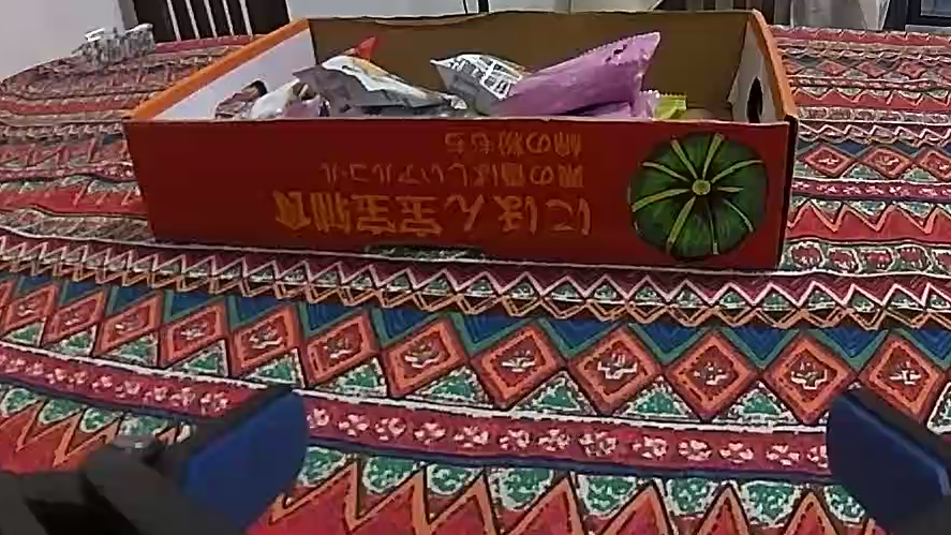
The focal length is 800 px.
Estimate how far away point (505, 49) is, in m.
0.553
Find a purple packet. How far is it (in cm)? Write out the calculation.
Location: (606, 73)
Endpoints: (494, 106), (648, 65)
Apparent size = √((648 − 494)² + (106 − 65)²) = 159 px
Real size ≈ 8.2 cm
Distance from the camera = focal length × real size ÷ apparent size = 800 × 8.2 ÷ 159 = 41.3 cm
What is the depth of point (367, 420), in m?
0.268
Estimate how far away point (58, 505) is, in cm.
7.3
